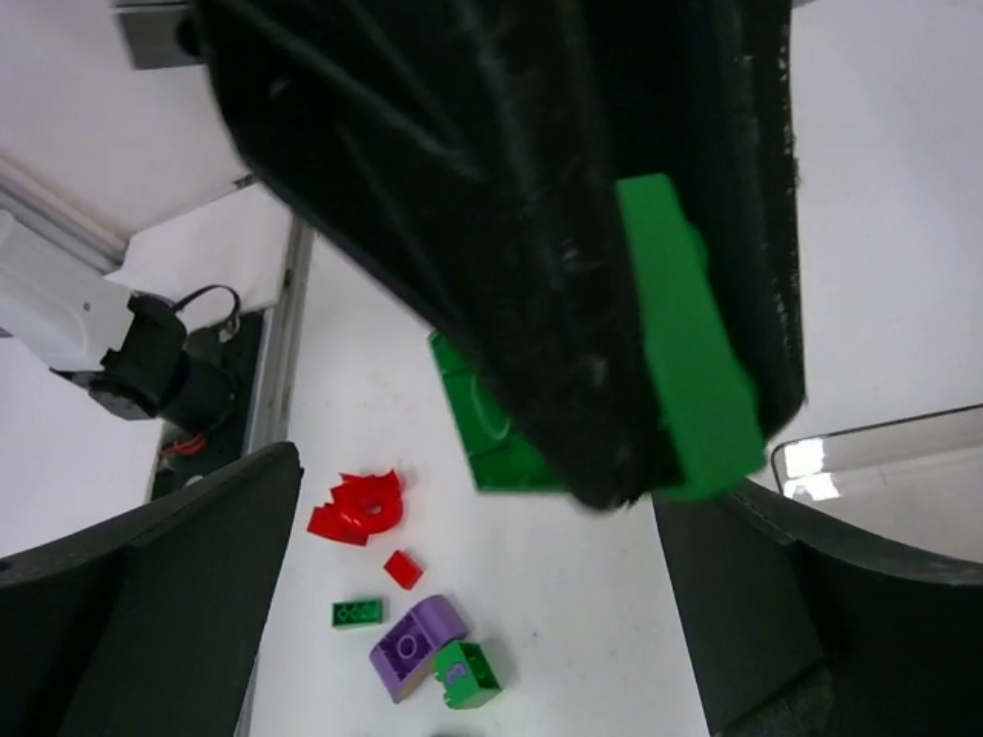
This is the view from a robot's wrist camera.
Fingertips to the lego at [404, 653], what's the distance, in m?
roughly 0.279 metres
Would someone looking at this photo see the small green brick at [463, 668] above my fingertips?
no
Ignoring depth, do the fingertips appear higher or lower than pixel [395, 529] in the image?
higher
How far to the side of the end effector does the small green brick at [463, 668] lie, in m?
0.013 metres to the left
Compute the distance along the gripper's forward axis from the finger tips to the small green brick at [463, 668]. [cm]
roughly 1.1 centimetres
